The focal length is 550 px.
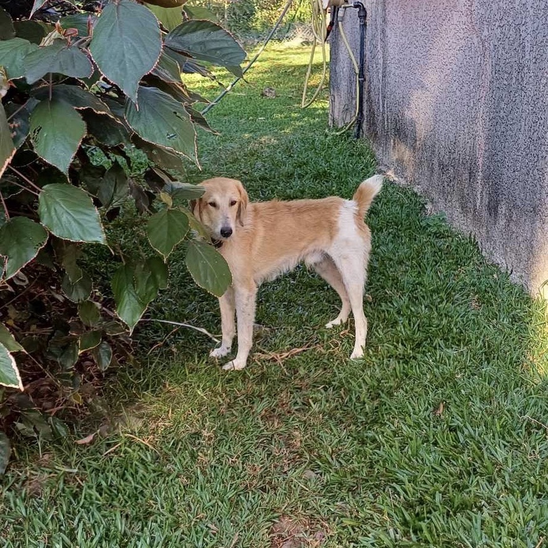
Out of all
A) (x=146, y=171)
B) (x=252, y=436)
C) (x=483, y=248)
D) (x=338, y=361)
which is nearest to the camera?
(x=146, y=171)

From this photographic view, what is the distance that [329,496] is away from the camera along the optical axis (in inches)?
84.0

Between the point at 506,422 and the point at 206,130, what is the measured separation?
172 centimetres

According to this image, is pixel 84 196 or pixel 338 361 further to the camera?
pixel 338 361

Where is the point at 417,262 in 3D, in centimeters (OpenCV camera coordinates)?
(102, -8, 391)

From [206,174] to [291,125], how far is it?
10.2ft

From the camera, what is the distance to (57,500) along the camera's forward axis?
2139 millimetres

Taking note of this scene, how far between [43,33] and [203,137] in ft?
23.0

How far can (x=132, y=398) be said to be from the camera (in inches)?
107

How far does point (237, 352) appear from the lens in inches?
121

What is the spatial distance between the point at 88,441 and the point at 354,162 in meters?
4.44

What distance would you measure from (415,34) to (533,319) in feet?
10.1

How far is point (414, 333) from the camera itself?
3.12 metres

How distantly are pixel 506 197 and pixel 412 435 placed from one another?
6.06 ft

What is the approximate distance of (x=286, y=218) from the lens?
10.6ft

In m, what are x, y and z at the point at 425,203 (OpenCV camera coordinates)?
(1.33, -0.62, 4.85)

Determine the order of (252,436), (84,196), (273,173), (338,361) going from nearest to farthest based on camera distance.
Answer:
(84,196) < (252,436) < (338,361) < (273,173)

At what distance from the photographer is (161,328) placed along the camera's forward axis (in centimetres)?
332

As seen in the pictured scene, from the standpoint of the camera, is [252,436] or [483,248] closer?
[252,436]

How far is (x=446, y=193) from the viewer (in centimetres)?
446

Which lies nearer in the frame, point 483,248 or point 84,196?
point 84,196

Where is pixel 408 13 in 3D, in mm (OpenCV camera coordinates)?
(1242, -2406, 5098)

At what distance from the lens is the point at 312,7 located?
203 inches
